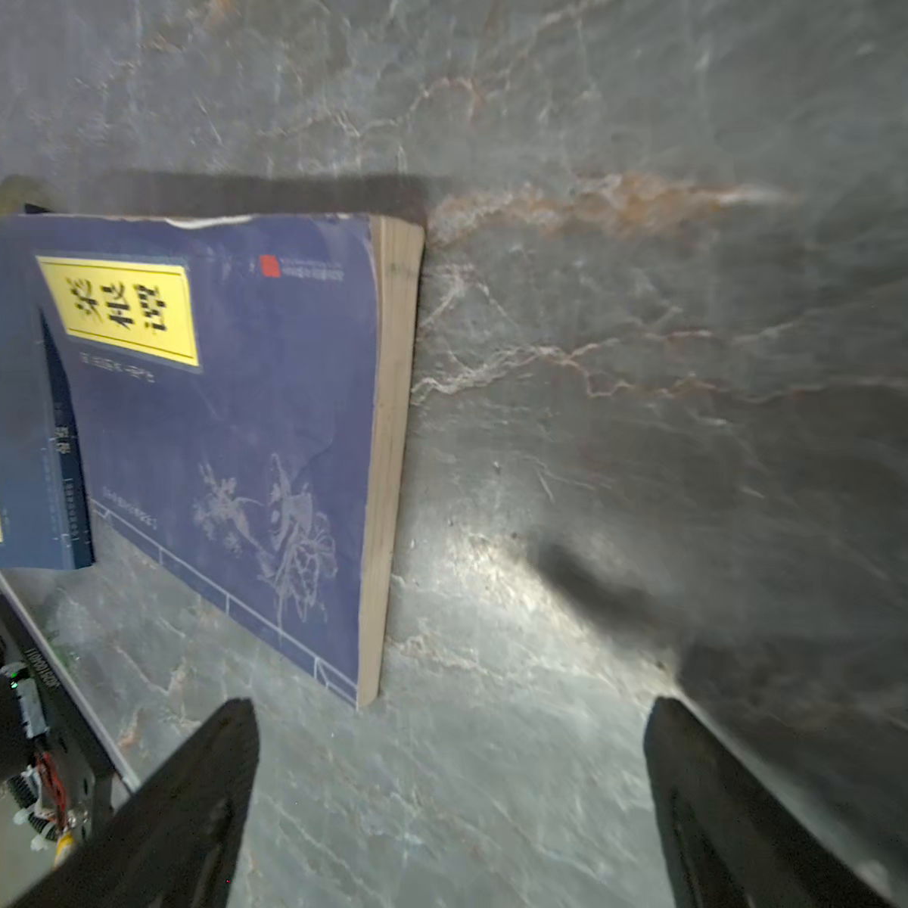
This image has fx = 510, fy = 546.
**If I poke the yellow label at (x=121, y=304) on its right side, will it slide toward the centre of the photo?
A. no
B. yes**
A

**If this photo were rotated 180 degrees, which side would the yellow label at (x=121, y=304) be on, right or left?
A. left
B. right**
B

